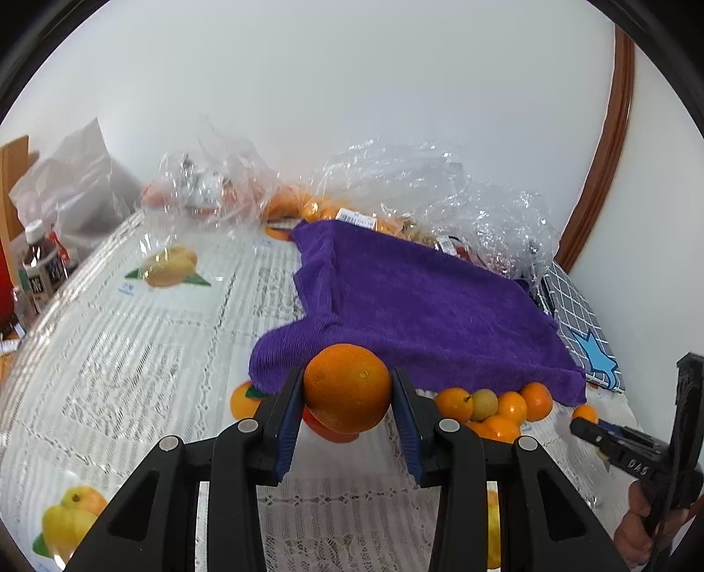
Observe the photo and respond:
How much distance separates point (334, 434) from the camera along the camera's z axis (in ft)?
0.500

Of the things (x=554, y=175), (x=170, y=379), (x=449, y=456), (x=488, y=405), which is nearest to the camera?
(x=449, y=456)

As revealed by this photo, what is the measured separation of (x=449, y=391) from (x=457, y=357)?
0.094ft

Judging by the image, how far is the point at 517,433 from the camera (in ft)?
0.531

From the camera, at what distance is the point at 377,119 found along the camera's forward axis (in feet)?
1.267

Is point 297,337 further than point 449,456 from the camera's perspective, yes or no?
Yes

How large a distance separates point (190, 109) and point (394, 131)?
366 mm

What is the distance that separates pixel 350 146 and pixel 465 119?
0.238 metres

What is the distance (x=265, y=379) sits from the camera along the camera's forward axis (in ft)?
0.524

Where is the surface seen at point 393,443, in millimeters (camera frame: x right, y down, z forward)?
(30, 90, 159)

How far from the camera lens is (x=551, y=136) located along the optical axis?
410 millimetres

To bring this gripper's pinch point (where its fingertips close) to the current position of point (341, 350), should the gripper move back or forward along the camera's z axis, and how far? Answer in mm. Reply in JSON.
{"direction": "back", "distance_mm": 20}

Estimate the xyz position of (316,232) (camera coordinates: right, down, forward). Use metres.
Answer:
(-0.037, -0.085, 0.312)

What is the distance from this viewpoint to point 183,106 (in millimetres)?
307

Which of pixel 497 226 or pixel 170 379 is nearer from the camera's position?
pixel 170 379

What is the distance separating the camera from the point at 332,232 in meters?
0.296

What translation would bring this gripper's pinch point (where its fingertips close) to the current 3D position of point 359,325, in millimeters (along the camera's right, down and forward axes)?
(11, -17, 107)

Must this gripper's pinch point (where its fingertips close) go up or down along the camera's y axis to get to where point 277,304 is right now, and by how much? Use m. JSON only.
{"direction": "up", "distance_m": 0.036}

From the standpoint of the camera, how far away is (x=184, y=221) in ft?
0.776

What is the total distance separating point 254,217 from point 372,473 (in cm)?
30.0

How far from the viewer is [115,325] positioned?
0.150 meters

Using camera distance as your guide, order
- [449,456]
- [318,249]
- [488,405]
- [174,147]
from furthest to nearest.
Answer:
[174,147] > [318,249] > [488,405] > [449,456]

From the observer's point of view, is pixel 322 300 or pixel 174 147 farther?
pixel 174 147

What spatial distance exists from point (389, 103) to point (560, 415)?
1.732 feet

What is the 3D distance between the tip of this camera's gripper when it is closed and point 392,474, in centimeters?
7.4

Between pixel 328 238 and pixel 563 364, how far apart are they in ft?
1.100

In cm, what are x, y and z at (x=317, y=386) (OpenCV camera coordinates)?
(-1.2, 3.2, 10.3)
